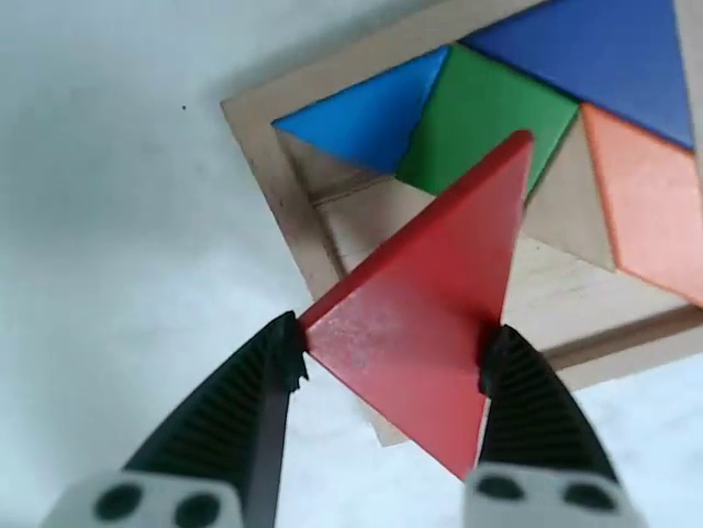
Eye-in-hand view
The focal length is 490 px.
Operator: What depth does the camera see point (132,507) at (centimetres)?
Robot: 7.2 centimetres
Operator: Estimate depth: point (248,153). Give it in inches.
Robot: 5.1 inches
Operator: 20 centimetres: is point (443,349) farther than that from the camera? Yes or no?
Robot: no
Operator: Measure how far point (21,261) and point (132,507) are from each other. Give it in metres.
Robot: 0.106 metres
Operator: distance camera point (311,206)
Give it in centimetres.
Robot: 13.7 centimetres
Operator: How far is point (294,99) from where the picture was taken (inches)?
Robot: 4.8 inches
